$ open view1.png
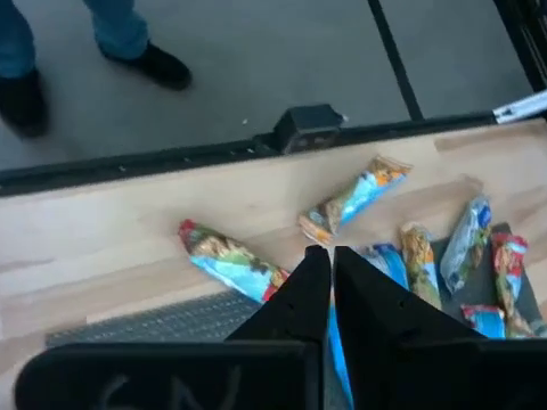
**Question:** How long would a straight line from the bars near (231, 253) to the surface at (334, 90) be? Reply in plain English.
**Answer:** They're about 122.8 cm apart.

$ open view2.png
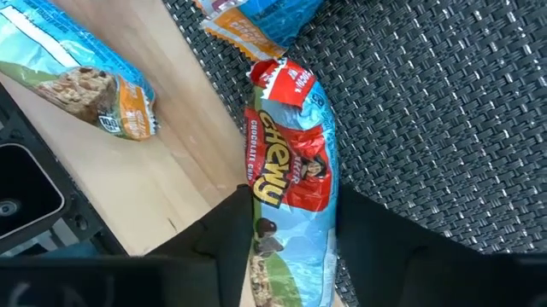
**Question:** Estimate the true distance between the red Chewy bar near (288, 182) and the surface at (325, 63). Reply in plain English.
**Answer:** Estimated: 4.5 cm.

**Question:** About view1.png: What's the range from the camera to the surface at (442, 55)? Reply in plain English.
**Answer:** Maybe 166.0 cm.

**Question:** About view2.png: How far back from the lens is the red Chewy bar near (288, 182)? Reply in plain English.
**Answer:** Its depth is about 8.7 cm.

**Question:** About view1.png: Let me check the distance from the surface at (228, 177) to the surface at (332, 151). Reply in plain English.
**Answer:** The distance is about 11.4 cm.

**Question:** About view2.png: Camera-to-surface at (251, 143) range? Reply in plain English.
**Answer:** I'd say 9.2 cm.

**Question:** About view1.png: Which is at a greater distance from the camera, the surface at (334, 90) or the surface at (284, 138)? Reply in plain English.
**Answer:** The more distant is the surface at (334, 90).

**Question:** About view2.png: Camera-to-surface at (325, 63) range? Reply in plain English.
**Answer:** Around 9.8 cm.

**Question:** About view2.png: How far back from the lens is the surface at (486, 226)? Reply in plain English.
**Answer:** It's 9.6 cm away.

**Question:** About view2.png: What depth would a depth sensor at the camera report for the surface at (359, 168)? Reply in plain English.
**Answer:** The camera is 10.5 cm from the surface at (359, 168).

